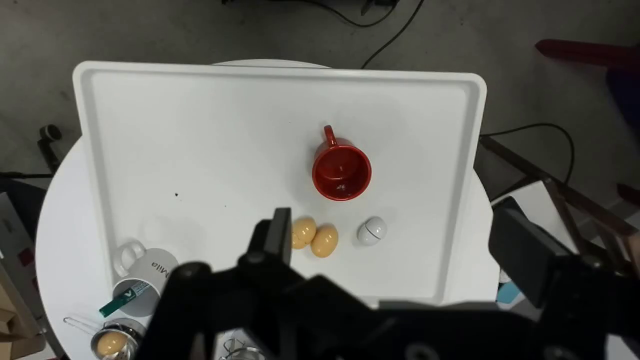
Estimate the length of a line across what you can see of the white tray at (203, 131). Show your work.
Real span: about 65.2 cm
Opposite edges: (90, 176), (466, 189)
Span in the image = sqrt((466 - 90)^2 + (189 - 176)^2) = 376 px
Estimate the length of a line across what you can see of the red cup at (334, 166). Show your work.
Real span: about 9.8 cm
Opposite edges: (316, 152), (364, 190)
Span in the image = sqrt((364 - 316)^2 + (190 - 152)^2) = 61 px
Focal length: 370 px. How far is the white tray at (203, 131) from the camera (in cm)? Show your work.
Depth = focal length * real span / span in the image = 370 * 65.2 / 376 = 64.2 cm
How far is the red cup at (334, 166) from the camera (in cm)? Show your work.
Depth = focal length * real span / span in the image = 370 * 9.8 / 61 = 59.4 cm
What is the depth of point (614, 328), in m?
0.116
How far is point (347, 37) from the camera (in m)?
1.387
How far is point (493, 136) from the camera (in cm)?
148.6
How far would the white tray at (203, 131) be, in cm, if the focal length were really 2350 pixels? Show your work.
Depth = focal length * real span / span in the image = 2350 * 65.2 / 376 = 407.5 cm
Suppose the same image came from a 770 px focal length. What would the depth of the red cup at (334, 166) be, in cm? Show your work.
Depth = focal length * real span / span in the image = 770 * 9.8 / 61 = 123.7 cm
